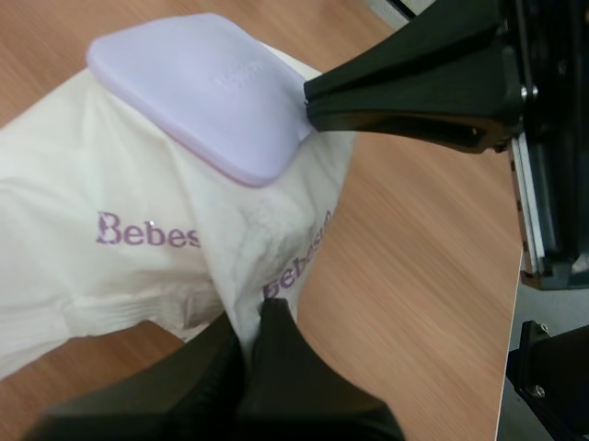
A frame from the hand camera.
1. Is the separation between the point at (455, 197) and the camera under 20 centimeters? (yes/no)
No
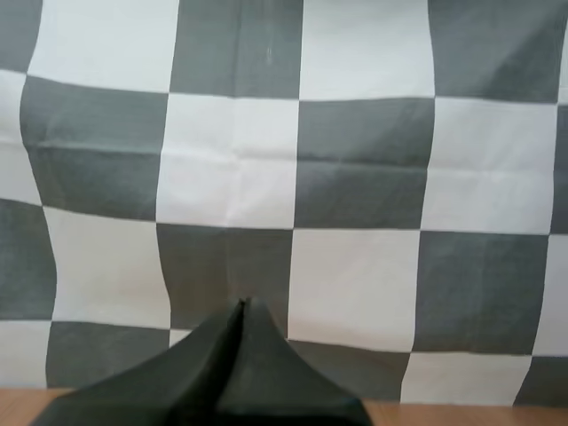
2. Is the separation between the point at (175, 339) and the camera under 70 centimeters? (yes/no)
Yes
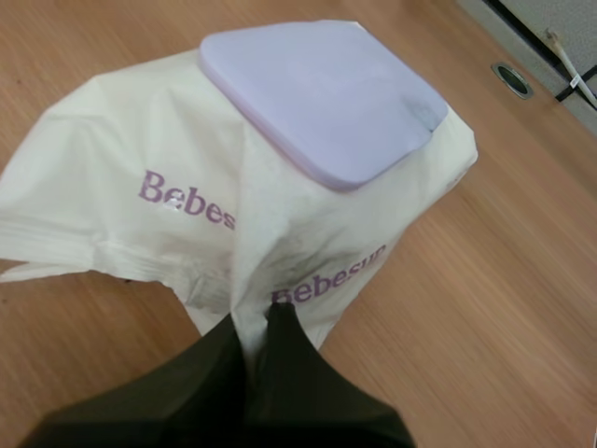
3. Is the separation between the point at (577, 214) and the camera under 80 centimeters? (yes/no)
Yes
